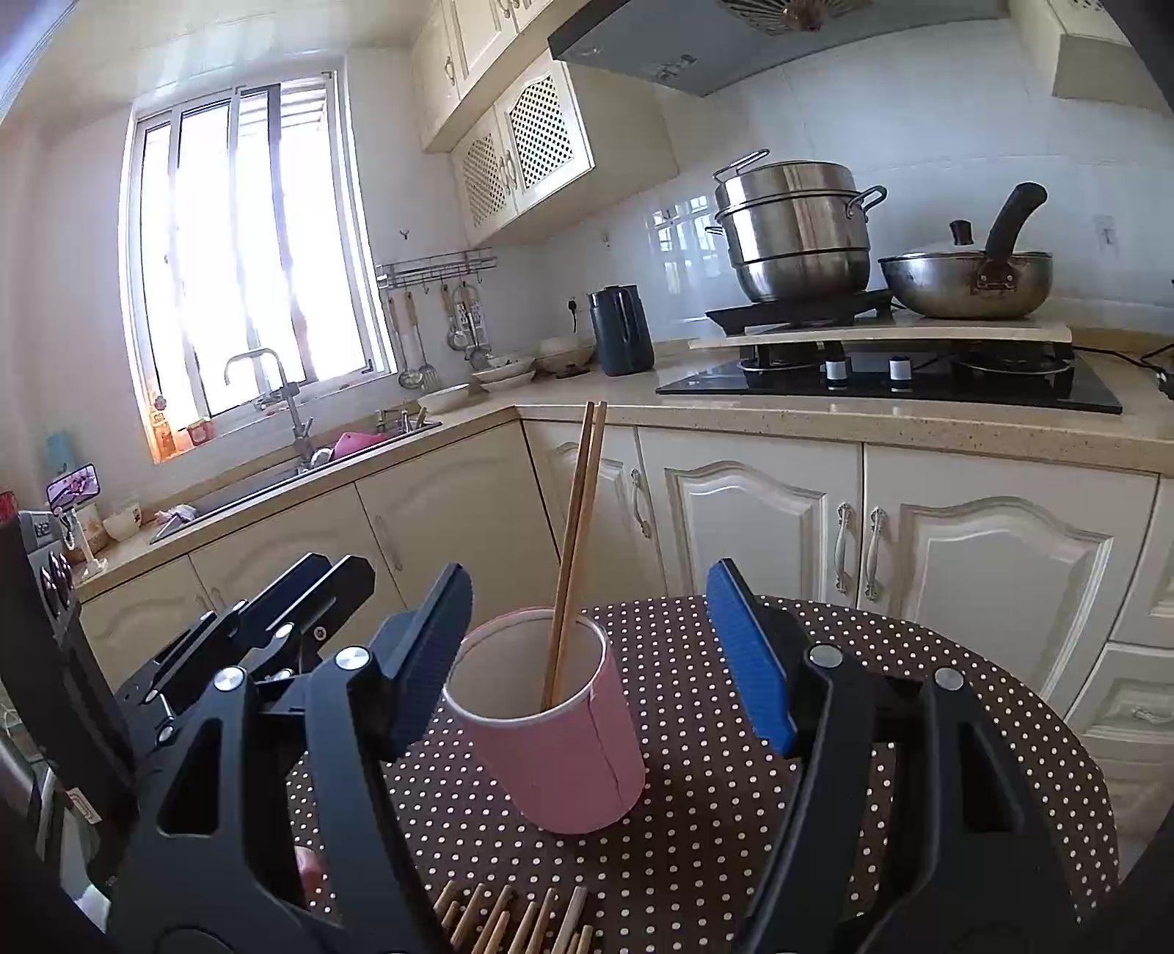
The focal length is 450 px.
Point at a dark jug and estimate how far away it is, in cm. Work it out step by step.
Position in the image: (617, 312)
Opposite edges: (595, 334), (647, 325)
Apparent span = sqrt((647 - 595)^2 + (334 - 325)^2) = 53 px
Actual span ≈ 13.8 cm
Distance from the camera = focal length * actual span / apparent span = 450 * 13.8 / 53 = 117.2 cm
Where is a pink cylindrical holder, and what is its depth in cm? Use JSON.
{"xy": [569, 763], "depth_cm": 16.7}
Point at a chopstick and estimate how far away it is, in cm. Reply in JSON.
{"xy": [577, 538], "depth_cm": 22.8}
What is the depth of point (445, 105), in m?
1.155
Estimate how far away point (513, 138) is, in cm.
115.4
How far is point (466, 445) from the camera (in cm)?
103.9
